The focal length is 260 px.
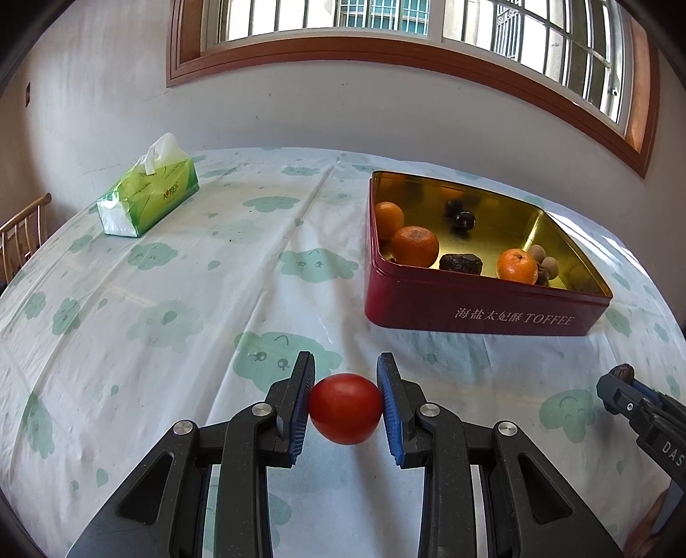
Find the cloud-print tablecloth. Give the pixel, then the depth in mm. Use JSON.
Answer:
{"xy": [172, 301], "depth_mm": 179}

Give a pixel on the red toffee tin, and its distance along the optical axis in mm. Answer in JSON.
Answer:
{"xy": [485, 316], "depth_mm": 164}

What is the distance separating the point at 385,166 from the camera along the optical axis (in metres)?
0.43

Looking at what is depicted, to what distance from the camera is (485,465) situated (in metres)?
0.06

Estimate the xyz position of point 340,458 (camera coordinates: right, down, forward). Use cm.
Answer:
(-0.2, 8.4, 11.4)

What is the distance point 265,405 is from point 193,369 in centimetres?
9.1

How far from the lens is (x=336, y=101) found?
1.697 ft

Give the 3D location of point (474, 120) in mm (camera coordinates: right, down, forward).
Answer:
(310, -406, 478)

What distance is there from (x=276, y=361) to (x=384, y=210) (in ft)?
0.54

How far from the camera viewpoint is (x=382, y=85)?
1.545 ft

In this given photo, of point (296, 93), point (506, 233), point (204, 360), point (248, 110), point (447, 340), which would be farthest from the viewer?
point (248, 110)

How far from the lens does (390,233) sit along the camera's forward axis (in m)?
0.24

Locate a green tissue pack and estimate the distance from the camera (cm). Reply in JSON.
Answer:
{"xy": [148, 195], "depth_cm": 23.6}

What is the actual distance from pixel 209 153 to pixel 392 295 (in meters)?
0.57

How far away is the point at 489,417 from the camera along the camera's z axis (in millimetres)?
130

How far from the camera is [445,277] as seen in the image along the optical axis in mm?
146

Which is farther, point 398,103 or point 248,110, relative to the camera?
point 248,110

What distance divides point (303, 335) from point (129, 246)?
0.808ft

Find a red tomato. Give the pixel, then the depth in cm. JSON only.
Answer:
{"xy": [345, 408], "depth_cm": 9.3}

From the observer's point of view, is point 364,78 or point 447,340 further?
point 364,78

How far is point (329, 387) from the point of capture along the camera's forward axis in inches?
3.91
